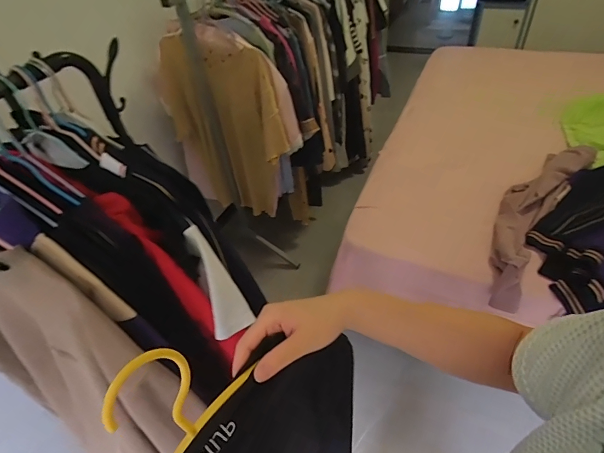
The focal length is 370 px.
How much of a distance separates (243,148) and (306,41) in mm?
466

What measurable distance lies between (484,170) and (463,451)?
1028mm

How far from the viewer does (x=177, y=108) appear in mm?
1429

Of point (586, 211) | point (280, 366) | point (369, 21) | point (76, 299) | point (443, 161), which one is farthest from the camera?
point (369, 21)

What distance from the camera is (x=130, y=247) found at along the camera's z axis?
21.71 inches

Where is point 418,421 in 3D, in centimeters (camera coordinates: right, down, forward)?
(38.0, 64.0, 121.0)

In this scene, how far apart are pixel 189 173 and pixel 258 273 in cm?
57.3

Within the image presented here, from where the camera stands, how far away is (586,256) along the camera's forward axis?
91.4 centimetres

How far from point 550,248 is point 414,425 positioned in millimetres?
699

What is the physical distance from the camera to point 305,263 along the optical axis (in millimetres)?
1909

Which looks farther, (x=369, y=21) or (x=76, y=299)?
(x=369, y=21)

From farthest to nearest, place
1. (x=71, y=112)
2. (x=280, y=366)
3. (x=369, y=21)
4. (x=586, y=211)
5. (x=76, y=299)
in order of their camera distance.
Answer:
(x=369, y=21) → (x=586, y=211) → (x=71, y=112) → (x=76, y=299) → (x=280, y=366)

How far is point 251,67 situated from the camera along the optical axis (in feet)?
3.849

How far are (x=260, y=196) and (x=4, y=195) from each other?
1.073 meters

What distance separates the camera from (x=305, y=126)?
1.358 meters

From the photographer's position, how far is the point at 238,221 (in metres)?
1.734

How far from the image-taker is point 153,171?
0.584 m

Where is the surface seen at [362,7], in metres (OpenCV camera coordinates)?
(0.308, -1.119, 1.915)

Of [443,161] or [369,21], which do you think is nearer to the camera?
[443,161]

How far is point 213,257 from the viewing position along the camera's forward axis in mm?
625

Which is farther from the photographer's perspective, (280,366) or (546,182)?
(546,182)

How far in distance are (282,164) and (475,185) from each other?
2.710 ft

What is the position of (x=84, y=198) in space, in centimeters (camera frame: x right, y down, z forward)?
(-31.5, -4.1, 54.3)
